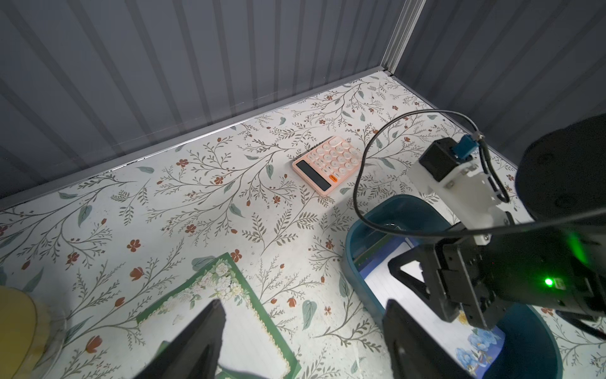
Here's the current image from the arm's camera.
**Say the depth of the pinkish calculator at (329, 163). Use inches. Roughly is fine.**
About 16 inches.

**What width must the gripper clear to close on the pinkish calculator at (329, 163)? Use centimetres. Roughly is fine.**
Around 9 centimetres across.

